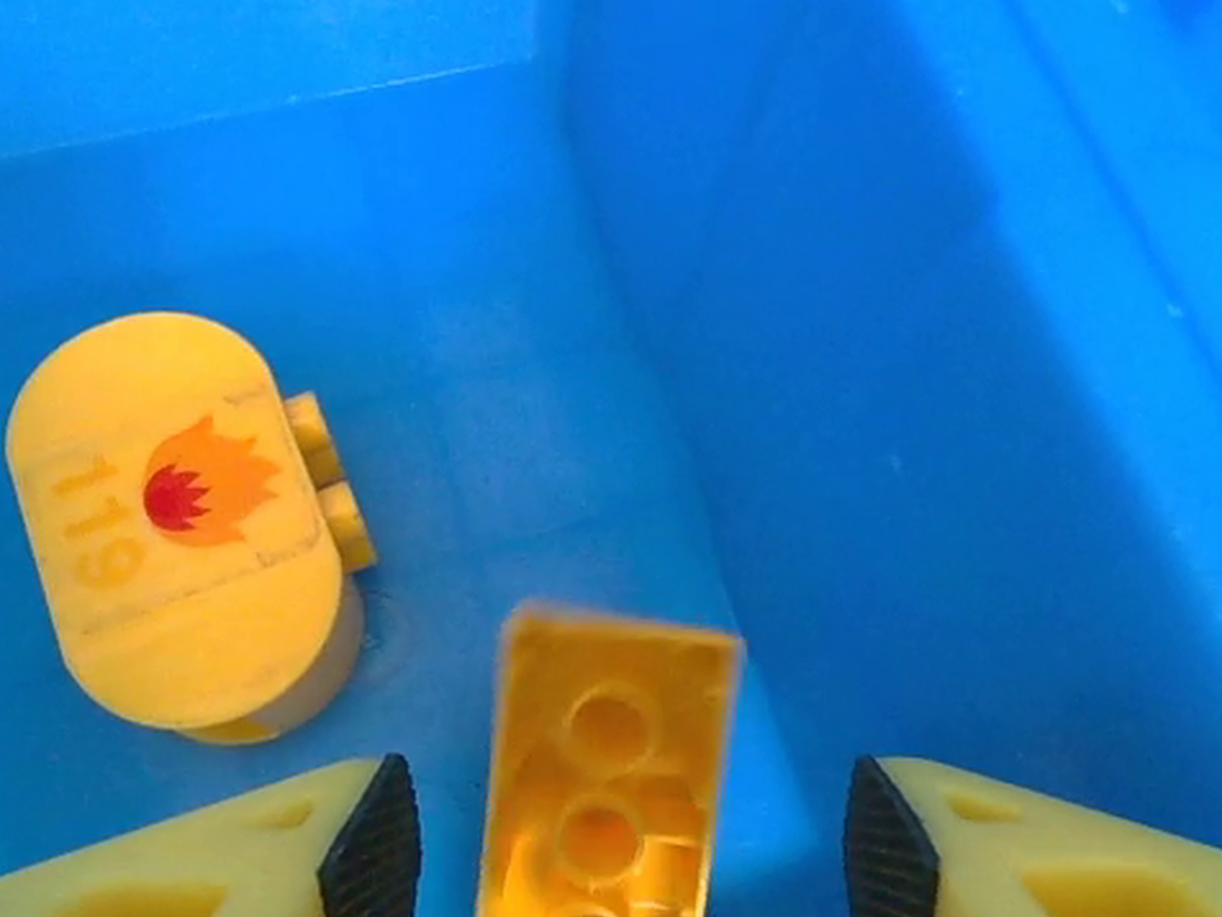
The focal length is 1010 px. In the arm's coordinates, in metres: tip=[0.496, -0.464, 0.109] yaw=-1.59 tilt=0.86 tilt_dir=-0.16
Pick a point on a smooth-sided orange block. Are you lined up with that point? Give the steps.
Smooth-sided orange block: at (193, 550)
Where the gripper would land, going straight down: (558, 831)
Gap right in the picture: about -0.054 m
Gap up in the picture: about 0.036 m
Picture right, in the arm's axes = (cos(yaw), sin(yaw)) = (cos(-1.59), sin(-1.59)) = (-0.019, -1.000)
Picture up, in the arm's axes = (-sin(yaw), cos(yaw)) = (1.000, -0.019)
Move = gap right * picture right + gap up * picture up = -0.054 * (-0.019, -1.000) + 0.036 * (1.000, -0.019) = (0.037, 0.053) m
New position = tip + move = (0.496, -0.464) + (0.037, 0.053) = (0.533, -0.411) m
Distance to move = sqrt(0.037^2 + 0.053^2) = 0.065 m
Lined up (within 0.02 m)? 0.065 >= 0.02, so no
